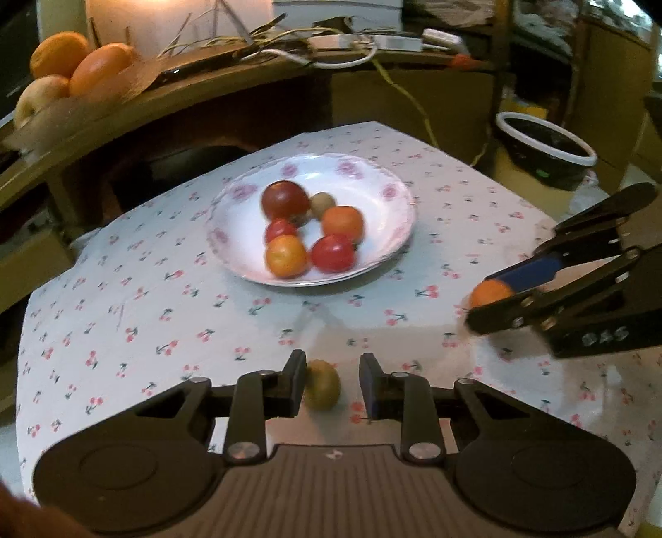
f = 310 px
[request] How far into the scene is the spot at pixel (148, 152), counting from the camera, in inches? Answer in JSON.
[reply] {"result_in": 13.8}
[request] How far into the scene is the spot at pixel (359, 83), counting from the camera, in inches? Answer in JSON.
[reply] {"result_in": 15.8}
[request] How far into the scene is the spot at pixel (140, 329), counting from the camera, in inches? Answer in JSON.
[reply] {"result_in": 8.4}
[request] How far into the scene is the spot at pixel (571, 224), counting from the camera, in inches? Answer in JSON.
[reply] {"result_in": 5.9}
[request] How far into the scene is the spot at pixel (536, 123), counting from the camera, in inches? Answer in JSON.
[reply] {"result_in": 23.3}
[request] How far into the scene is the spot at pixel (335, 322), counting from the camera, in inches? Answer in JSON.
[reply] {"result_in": 8.6}
